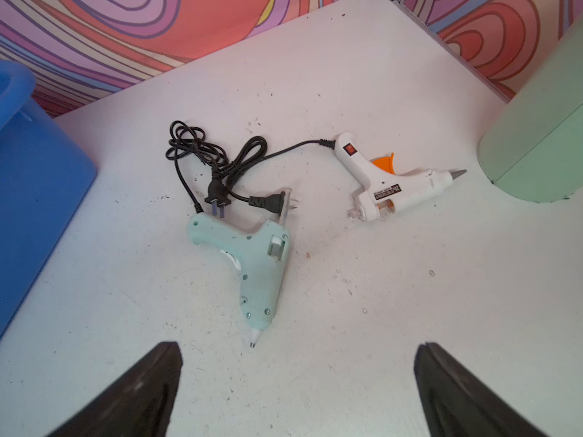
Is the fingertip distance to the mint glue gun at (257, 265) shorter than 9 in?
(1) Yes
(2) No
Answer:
(1) Yes
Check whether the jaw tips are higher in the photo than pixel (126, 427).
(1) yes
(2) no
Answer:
(1) yes
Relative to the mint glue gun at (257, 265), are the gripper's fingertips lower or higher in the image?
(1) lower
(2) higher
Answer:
(1) lower
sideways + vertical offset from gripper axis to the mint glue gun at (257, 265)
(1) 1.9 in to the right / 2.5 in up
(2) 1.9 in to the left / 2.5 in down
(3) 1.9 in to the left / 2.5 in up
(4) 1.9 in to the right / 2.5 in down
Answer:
(2) 1.9 in to the left / 2.5 in down
